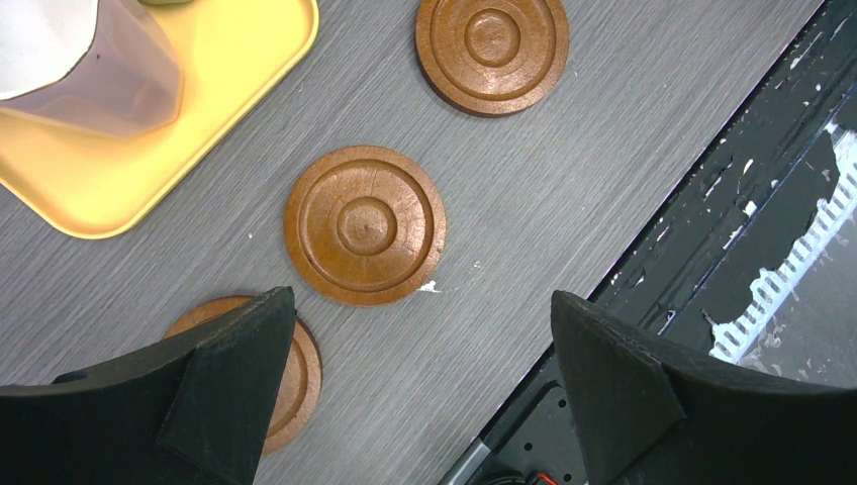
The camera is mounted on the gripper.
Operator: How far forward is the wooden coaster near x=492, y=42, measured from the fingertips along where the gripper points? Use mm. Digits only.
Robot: 225
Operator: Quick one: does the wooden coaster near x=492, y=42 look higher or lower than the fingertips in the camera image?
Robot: higher
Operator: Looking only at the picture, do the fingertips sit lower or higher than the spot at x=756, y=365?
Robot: higher
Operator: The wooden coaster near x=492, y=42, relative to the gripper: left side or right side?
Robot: right
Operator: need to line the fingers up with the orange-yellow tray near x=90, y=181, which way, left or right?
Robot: left
